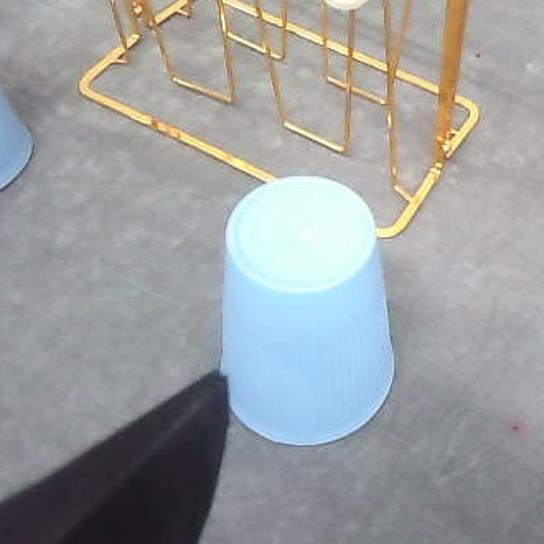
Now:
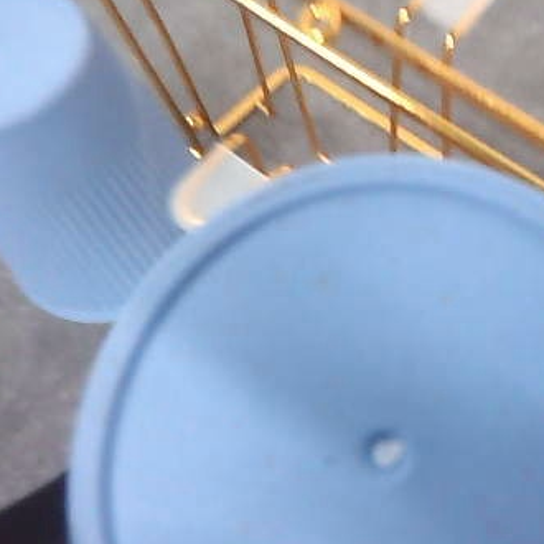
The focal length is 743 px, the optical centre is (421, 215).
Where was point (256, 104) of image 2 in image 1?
[177, 10]
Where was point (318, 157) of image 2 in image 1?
[227, 35]
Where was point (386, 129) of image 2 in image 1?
[274, 22]
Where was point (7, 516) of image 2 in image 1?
on the gripper
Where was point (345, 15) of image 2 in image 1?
out of view
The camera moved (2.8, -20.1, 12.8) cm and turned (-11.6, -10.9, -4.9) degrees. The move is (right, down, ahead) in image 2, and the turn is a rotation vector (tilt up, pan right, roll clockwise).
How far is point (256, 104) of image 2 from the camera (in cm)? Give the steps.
In image 1: (177, 10)
Lens distortion: small
Without the rotation = (177, 10) rotated by (11.6, 10.9, 4.9) degrees = (338, -167)
Shift in y = -167 - 104 = -271 px
Pixels from centre = -167 - 215 = -382 px
Depth = (focal length * move down - pixels from centre * move ahead) / shift = (743 * (-20.1) - (-382) * 12.8) / (-271) = (-14934.3 - (-4889.6)) / (-271) = -10044.7 / (-271) = 37.1 cm
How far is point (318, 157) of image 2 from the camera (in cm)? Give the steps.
In image 1: (227, 35)
Lens distortion: small
Without the rotation = (227, 35) rotated by (11.6, 10.9, 4.9) degrees = (387, -138)
Shift in y = -138 - 157 = -295 px
Pixels from centre = -138 - 215 = -353 px
Depth = (focal length * move down - pixels from centre * move ahead) / shift = (743 * (-20.1) - (-353) * 12.8) / (-295) = (-14934.3 - (-4518.4)) / (-295) = -10415.9 / (-295) = 35.3 cm
